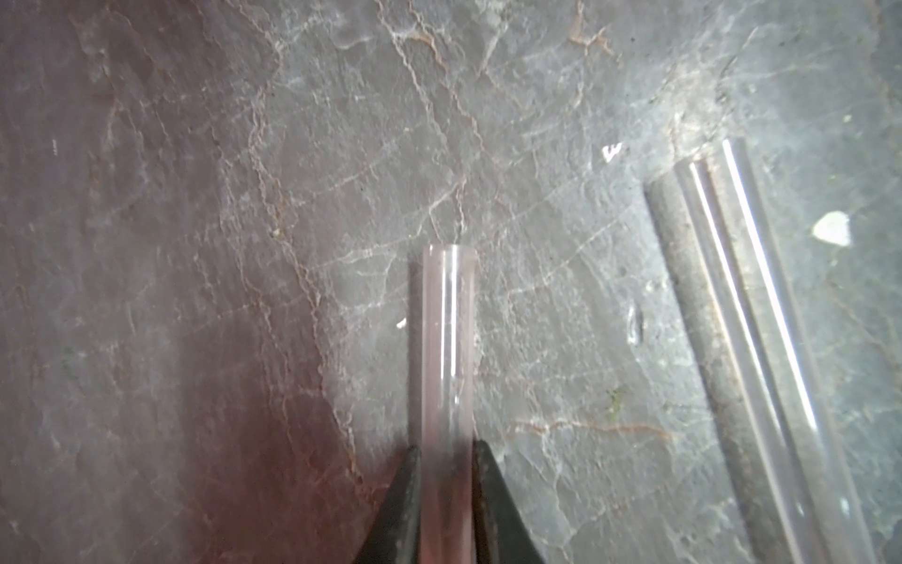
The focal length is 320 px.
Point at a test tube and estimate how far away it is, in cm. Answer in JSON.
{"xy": [437, 443], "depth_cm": 10.0}
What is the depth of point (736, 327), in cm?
8.8
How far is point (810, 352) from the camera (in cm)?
8.5
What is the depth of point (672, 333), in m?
0.091
